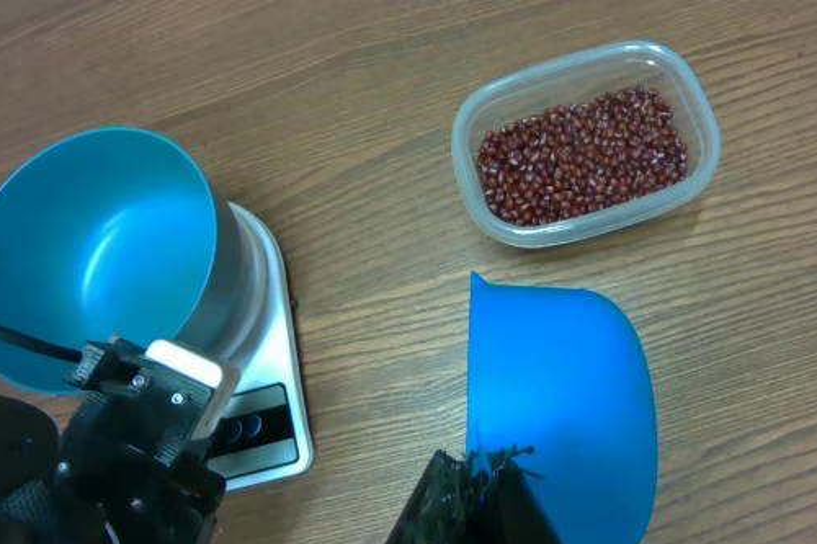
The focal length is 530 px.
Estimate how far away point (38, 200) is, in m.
0.345
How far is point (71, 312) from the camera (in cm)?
36.4
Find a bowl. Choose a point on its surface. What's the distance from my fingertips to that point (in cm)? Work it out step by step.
Where the fingertips would meet: at (486, 485), depth ~ 9.5 cm
Bowl: at (592, 72), depth ~ 35.2 cm
Ahead = object depth - fingertip depth = 35.2 - 9.5 = 25.7 cm
Right of the fingertips ~ 7.0 cm
Down from the fingertips ~ -18.0 cm
Distance = sqrt(ahead**2 + right**2 + down**2) = sqrt(25.7**2 + 7.0**2 + (-18.0)**2) = 32.1 cm
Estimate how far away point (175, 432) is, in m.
0.252
